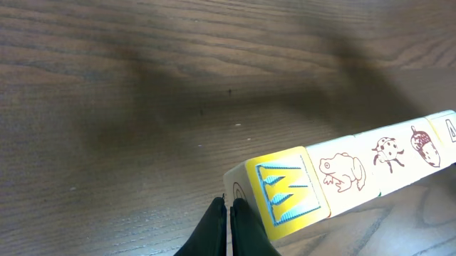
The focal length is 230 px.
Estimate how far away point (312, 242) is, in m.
0.234
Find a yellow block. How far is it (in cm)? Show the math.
Location: (290, 199)
Endpoints: (273, 153), (300, 228)
Apparent span = √((300 - 273)² + (228 - 153)²) = 80 px
Actual span ≈ 2.9 cm
Distance = focal length × actual span / apparent span = 230 × 2.9 / 80 = 8.3 cm
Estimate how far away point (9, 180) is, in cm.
15.4
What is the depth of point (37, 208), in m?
0.157
